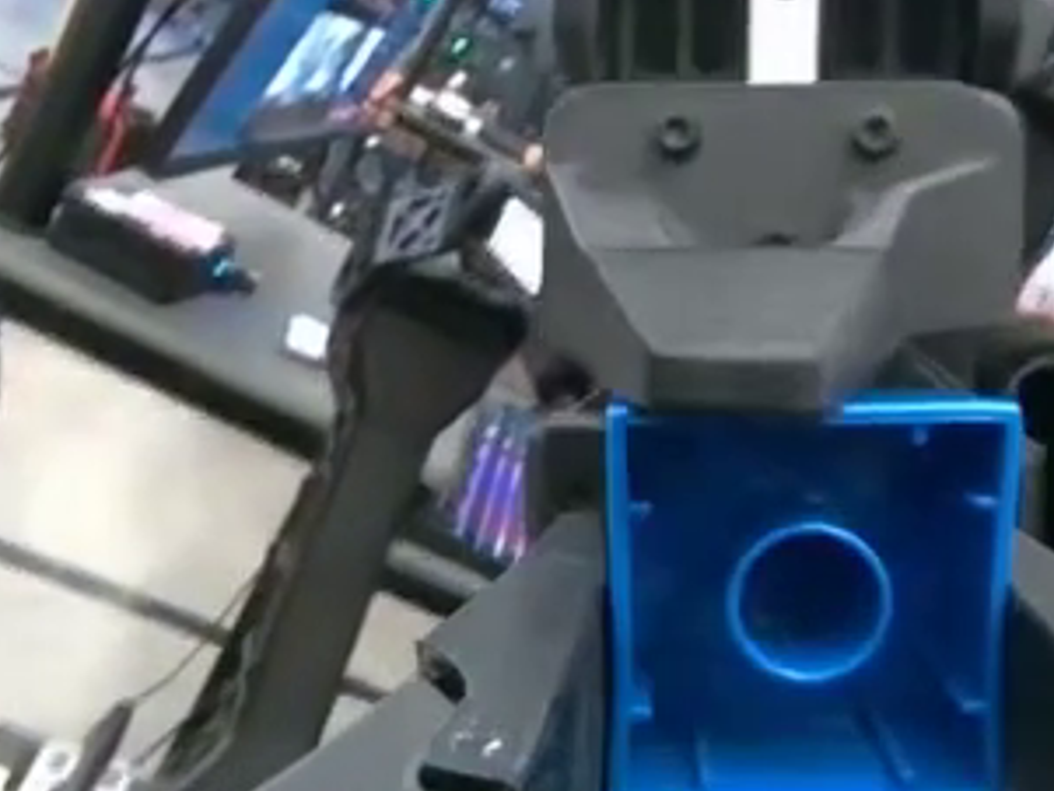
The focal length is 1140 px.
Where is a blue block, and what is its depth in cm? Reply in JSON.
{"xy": [807, 533], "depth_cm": 8.9}
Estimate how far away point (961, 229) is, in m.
0.131
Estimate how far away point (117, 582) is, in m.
2.255
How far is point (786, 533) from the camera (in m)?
0.088
